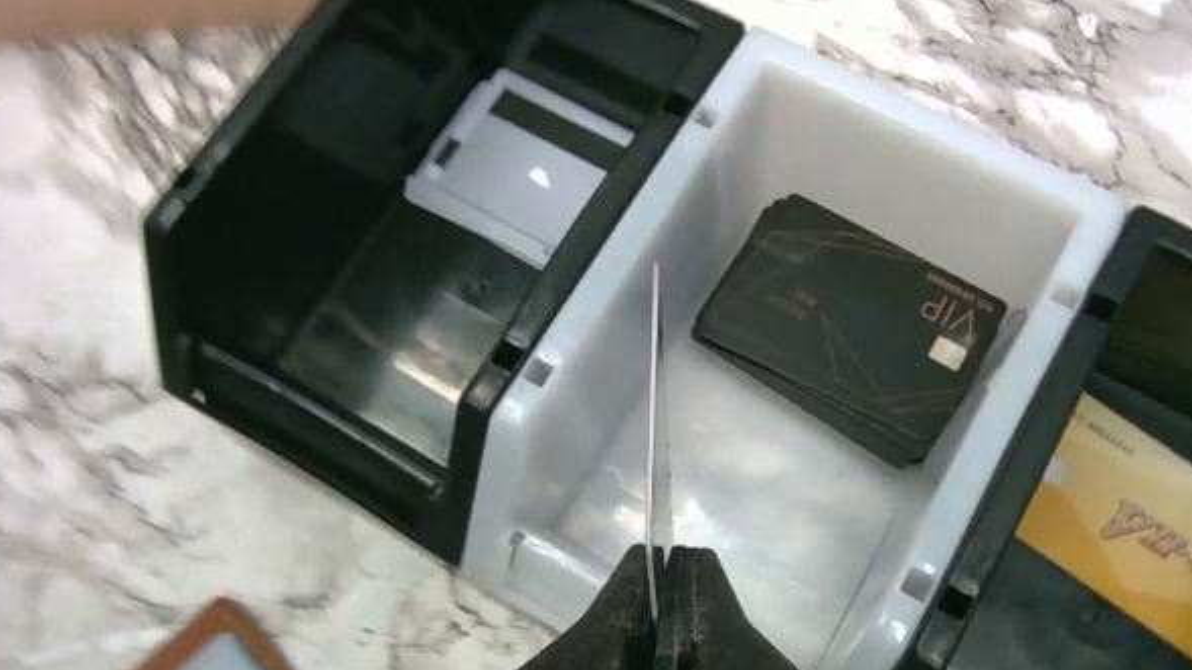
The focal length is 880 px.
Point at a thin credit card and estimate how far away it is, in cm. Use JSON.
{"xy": [1130, 521], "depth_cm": 28.8}
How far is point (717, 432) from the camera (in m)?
0.304
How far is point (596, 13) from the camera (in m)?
0.282
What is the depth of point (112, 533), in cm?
30.5
